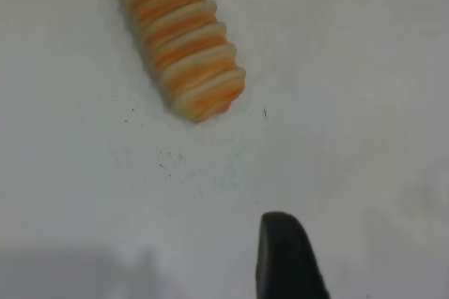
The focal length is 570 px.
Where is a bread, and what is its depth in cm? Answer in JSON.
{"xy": [181, 37], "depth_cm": 40.9}
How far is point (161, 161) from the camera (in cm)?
42.5
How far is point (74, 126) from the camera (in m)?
0.421
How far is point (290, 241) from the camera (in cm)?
10.9
